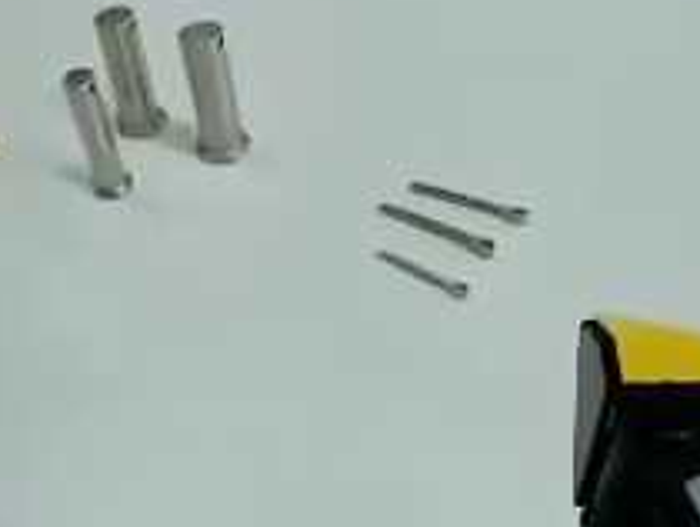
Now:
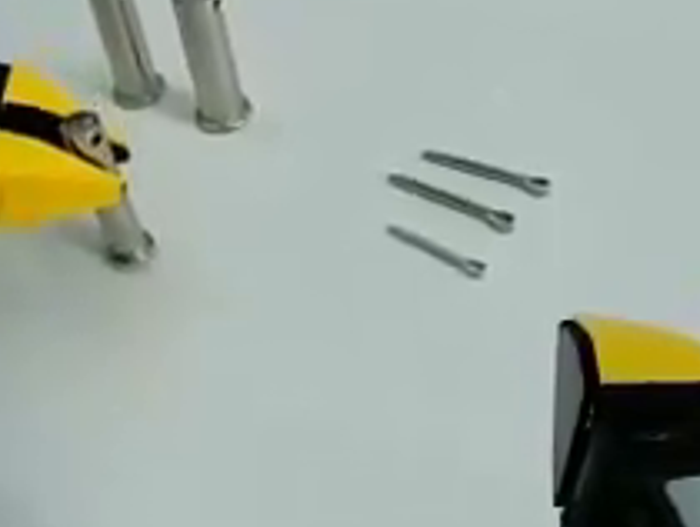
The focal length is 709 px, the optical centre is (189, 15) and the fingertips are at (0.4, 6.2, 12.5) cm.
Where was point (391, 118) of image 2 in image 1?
[381, 147]
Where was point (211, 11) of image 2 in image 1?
[215, 50]
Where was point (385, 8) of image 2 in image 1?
[375, 47]
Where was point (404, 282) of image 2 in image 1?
[393, 309]
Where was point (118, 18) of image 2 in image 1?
[124, 53]
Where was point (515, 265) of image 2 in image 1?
[495, 288]
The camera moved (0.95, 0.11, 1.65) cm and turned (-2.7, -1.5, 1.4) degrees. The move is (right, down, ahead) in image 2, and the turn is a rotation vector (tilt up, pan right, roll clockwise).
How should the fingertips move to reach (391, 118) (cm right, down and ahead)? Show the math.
Match in image 1: (381, 147)
Lens distortion: too large to triangulate
Depth ≈ 29.0 cm
Right of the camera ≈ 8.6 cm
Down from the camera ≈ 4.4 cm
From the fingertips = (right, down, depth) - fingertips = (8.6, 4.4, 29.0) - (0.4, 6.2, 12.5) = (8.2, -1.8, 16.5) cm
If I closed now, would that point be between the fingertips? no
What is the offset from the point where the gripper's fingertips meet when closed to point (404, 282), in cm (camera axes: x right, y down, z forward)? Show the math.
Match in image 1: (393, 309)
Lens distortion: too large to triangulate
Depth ≈ 21.8 cm
Right of the camera ≈ 7.2 cm
Down from the camera ≈ 8.9 cm
From the fingertips = (right, down, depth) - fingertips = (7.2, 8.9, 21.8) - (0.4, 6.2, 12.5) = (6.8, 2.7, 9.3) cm
If I closed now, would that point be between the fingertips? no
